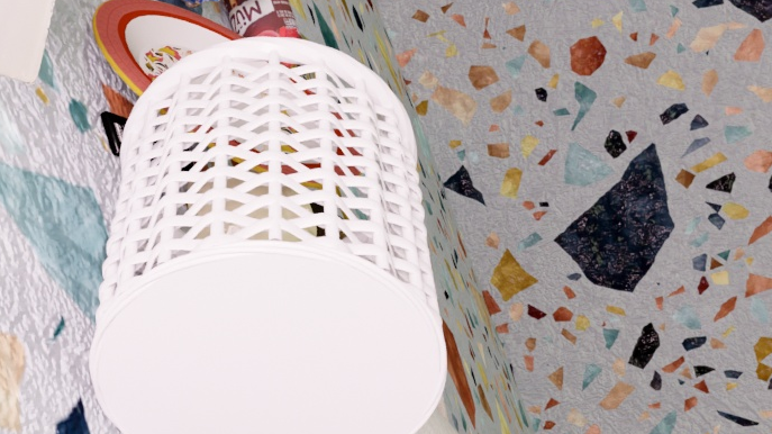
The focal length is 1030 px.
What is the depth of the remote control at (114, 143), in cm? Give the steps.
Edges: (100, 113), (187, 170)
Physical span parallel to the image plane ≈ 7.6 cm
Span in the image = √((187 − 100)² + (170 − 113)²) = 104 px
Distance = focal length × physical span / span in the image = 1030 × 7.6 / 104 = 75.3 cm
